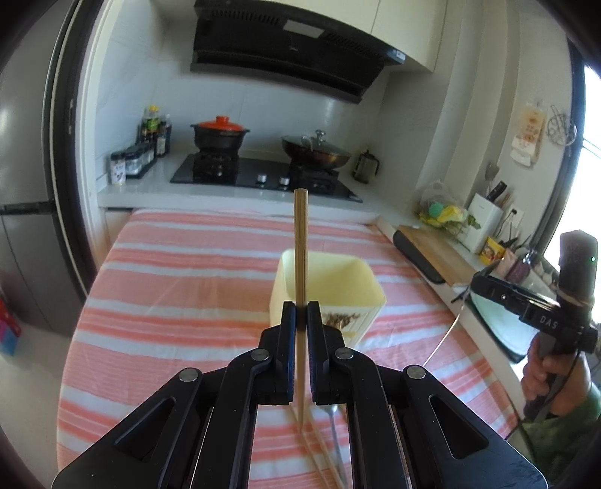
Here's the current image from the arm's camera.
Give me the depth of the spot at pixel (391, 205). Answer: ~104.0 centimeters.
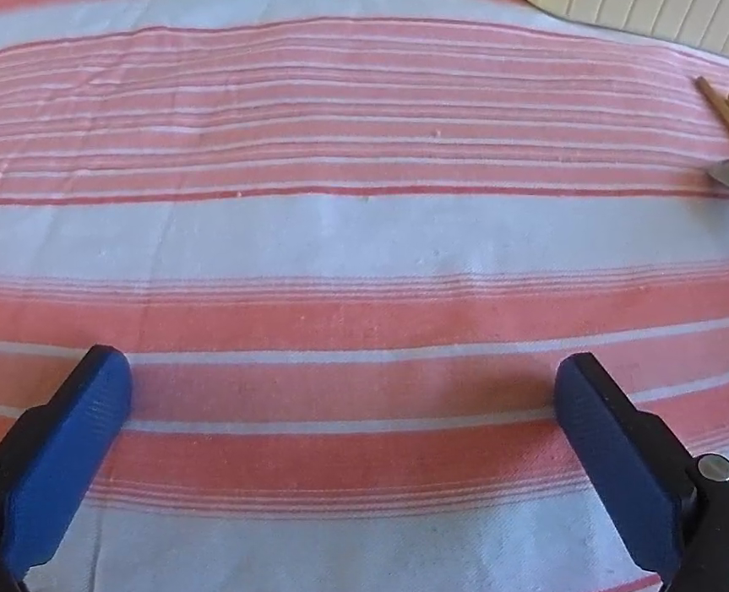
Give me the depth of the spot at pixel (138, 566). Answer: ~9.2 centimeters.
